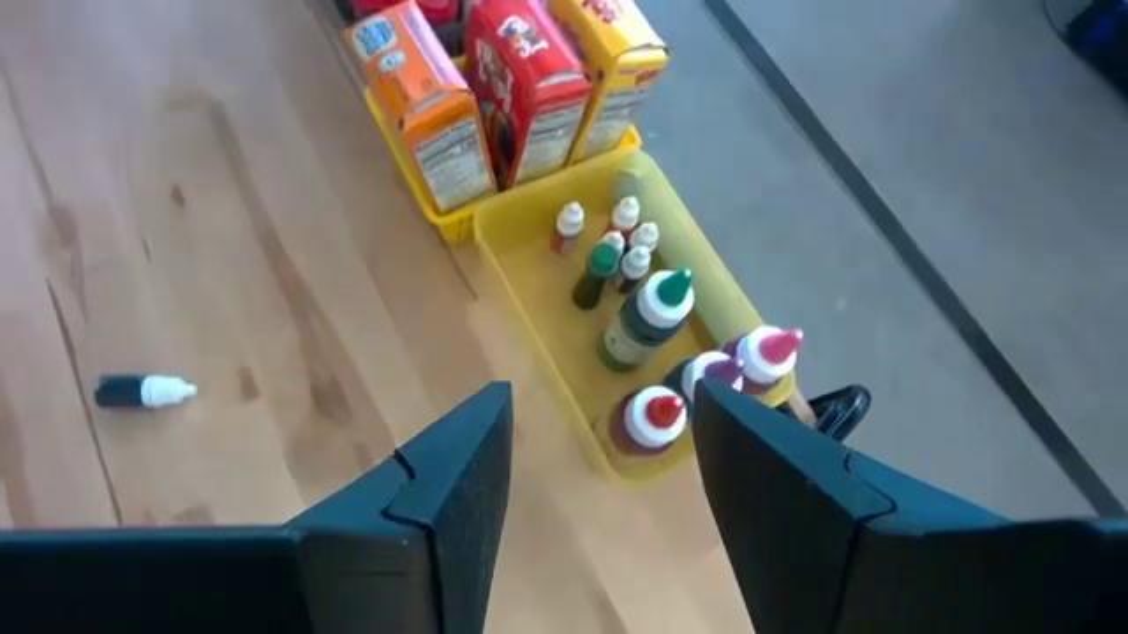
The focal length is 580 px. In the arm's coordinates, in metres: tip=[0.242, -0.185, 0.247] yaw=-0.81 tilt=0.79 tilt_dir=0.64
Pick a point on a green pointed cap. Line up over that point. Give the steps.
Green pointed cap: pixel (675, 284)
Going straight down, the gripper lands at: (525, 519)
Error right in the image: about 0.066 m
Error up in the image: about 0.104 m
Image right, in the arm's axes = (cos(yaw), sin(yaw)) = (cos(-0.81), sin(-0.81)) = (0.689, -0.724)
Image up, in the arm's axes = (-sin(yaw), cos(yaw)) = (0.724, 0.689)
Move = error right * image right + error up * image up = 0.066 * (0.689, -0.724) + 0.104 * (0.724, 0.689) = (0.121, 0.024) m
Target = tip + move = (0.242, -0.185) + (0.121, 0.024) = (0.363, -0.161) m
Length of the move = sqrt(0.121^2 + 0.024^2) = 0.123 m
Lined up before moving (within 0.02 m)? 0.123 >= 0.02, so no
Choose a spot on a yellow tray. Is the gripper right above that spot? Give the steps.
Yellow tray: pixel (534, 273)
Going straight down, the gripper lands at: (525, 519)
Error right in the image: about 0.002 m
Error up in the image: about 0.160 m
Image right, in the arm's axes = (cos(yaw), sin(yaw)) = (cos(-0.81), sin(-0.81)) = (0.689, -0.724)
Image up, in the arm's axes = (-sin(yaw), cos(yaw)) = (0.724, 0.689)
Move = error right * image right + error up * image up = 0.002 * (0.689, -0.724) + 0.160 * (0.724, 0.689) = (0.117, 0.109) m
Target = tip + move = (0.242, -0.185) + (0.117, 0.109) = (0.359, -0.076) m
Length of the move = sqrt(0.117^2 + 0.109^2) = 0.160 m
Lined up (within 0.02 m)? 0.160 >= 0.02, so no
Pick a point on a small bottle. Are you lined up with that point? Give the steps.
Small bottle: pixel (570, 219)
Going straight down, the gripper lands at: (525, 519)
Error right in the image: about 0.021 m
Error up in the image: about 0.180 m
Image right, in the arm's axes = (cos(yaw), sin(yaw)) = (cos(-0.81), sin(-0.81)) = (0.689, -0.724)
Image up, in the arm's axes = (-sin(yaw), cos(yaw)) = (0.724, 0.689)
Move = error right * image right + error up * image up = 0.021 * (0.689, -0.724) + 0.180 * (0.724, 0.689) = (0.145, 0.109) m
Target = tip + move = (0.242, -0.185) + (0.145, 0.109) = (0.387, -0.076) m
Length of the move = sqrt(0.145^2 + 0.109^2) = 0.181 m
Lined up (within 0.02 m)? 0.181 >= 0.02, so no
